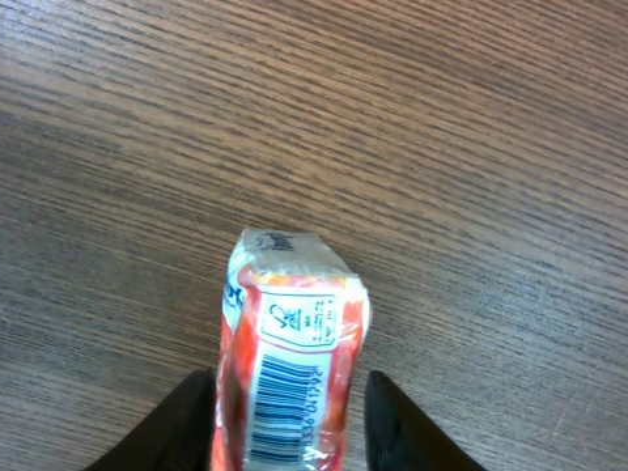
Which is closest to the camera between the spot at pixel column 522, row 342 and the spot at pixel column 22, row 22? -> spot at pixel column 22, row 22
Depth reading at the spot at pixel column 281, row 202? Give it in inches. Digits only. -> 5
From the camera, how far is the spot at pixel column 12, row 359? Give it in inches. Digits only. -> 5
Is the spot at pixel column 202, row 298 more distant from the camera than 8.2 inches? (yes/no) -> No.
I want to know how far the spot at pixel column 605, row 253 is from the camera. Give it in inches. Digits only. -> 6
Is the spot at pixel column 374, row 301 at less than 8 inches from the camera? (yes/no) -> Yes.
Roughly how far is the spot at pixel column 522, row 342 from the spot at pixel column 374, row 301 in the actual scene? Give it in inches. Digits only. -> 2
